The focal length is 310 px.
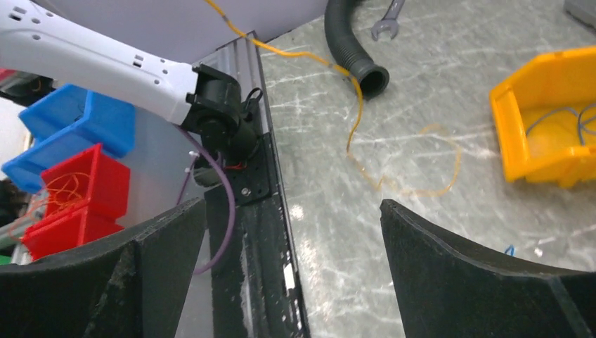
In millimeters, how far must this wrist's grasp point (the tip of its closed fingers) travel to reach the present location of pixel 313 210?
271

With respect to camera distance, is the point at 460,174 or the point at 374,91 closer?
the point at 460,174

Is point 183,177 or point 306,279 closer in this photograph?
point 306,279

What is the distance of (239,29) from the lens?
2.134 feet

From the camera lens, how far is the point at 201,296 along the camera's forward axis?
0.415m

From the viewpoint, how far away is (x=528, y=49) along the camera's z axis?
0.408 m

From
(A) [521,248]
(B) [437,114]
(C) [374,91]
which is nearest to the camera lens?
(A) [521,248]

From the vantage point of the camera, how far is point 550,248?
302mm

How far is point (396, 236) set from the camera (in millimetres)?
123

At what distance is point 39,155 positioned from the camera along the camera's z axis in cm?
55.7

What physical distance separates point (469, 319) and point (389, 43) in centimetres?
50.8

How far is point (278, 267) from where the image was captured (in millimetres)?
396

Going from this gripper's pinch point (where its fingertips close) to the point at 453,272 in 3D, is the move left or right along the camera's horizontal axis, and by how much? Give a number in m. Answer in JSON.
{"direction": "right", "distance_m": 0.043}

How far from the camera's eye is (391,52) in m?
0.494

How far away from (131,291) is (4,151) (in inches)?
40.04

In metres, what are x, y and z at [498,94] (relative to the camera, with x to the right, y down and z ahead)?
(0.228, -0.086, 0.353)

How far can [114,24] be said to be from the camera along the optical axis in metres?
0.586

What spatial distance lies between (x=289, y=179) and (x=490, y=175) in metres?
0.260

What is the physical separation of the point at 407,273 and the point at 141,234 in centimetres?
9.1

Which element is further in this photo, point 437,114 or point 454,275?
point 437,114

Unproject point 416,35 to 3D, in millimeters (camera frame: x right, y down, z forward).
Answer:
(183, -214, 492)

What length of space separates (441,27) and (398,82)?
0.390 ft

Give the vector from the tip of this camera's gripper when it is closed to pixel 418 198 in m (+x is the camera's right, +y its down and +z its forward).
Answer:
(0.147, 0.019, 0.224)

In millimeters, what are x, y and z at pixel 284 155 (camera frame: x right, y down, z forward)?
(-30, -19, 478)

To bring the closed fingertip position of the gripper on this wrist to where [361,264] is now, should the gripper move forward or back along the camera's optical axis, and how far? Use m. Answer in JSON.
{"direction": "forward", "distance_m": 0.212}

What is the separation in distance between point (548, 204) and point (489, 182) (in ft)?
0.192

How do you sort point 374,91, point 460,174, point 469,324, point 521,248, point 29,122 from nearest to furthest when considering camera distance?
point 469,324 < point 521,248 < point 460,174 < point 374,91 < point 29,122
